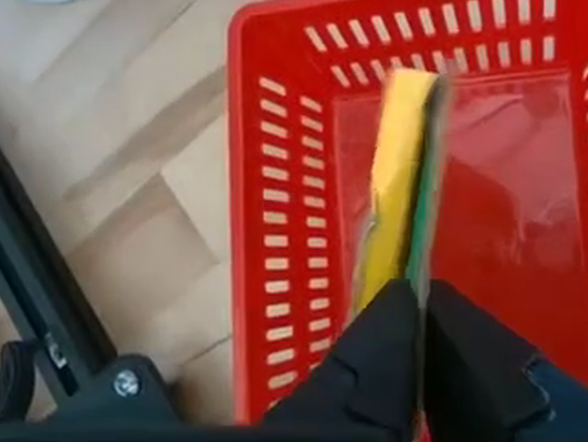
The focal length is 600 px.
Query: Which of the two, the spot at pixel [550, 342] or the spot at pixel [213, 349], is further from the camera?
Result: The spot at pixel [213, 349].
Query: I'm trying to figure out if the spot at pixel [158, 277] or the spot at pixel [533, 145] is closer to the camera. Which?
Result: The spot at pixel [533, 145].
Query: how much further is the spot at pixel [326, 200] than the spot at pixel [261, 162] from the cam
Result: Approximately 1.3 inches.
